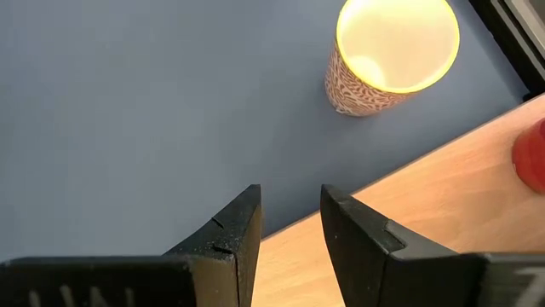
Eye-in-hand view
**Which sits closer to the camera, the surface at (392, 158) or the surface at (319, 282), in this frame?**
The surface at (319, 282).

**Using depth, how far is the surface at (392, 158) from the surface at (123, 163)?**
11.0 in.

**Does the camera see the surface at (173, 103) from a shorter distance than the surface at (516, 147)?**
No.

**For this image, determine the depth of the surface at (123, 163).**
11.4 in.

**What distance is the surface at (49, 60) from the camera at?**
12.1 in.

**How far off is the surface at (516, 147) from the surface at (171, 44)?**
13.9 in.

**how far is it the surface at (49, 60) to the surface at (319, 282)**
14.5 in.

